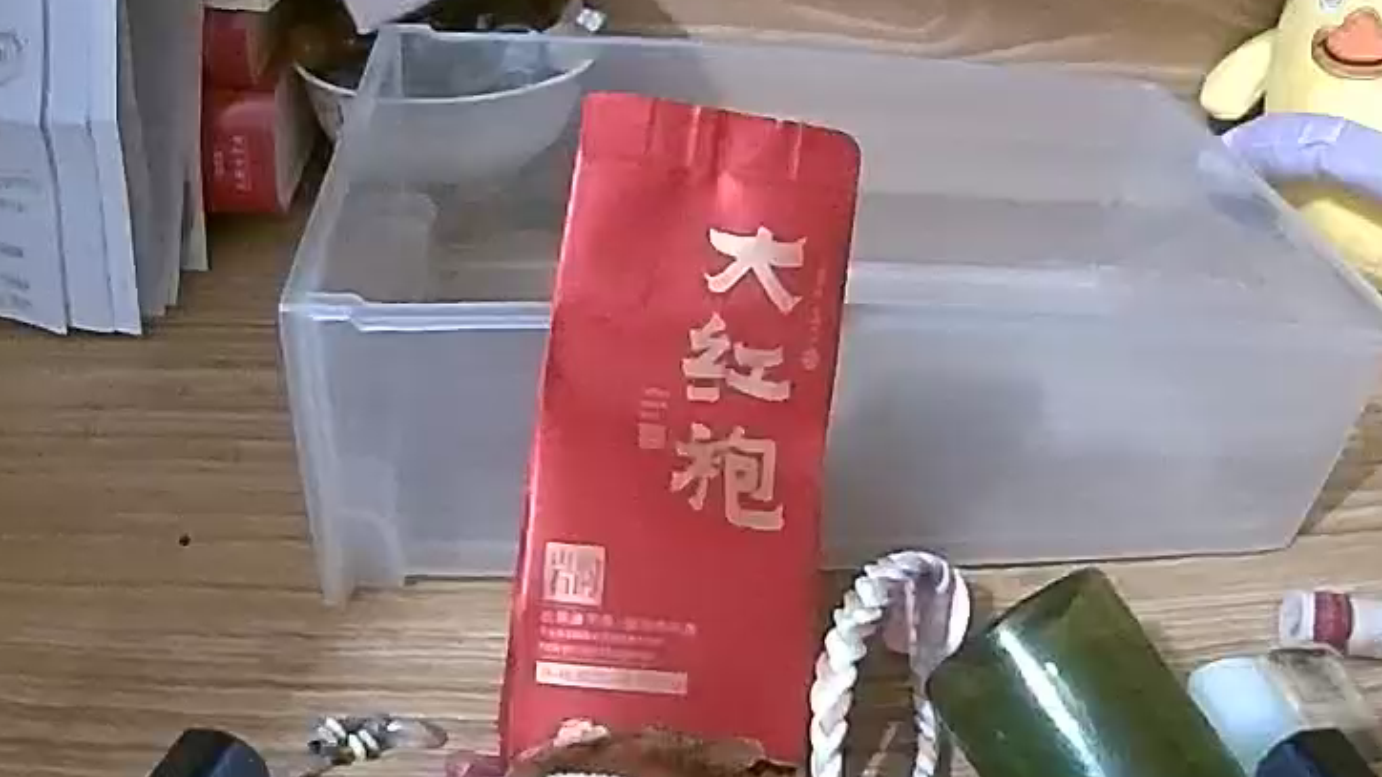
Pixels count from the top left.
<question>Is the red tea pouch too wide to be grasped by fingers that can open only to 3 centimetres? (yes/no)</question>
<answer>yes</answer>
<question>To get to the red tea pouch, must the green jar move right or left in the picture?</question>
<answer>left</answer>
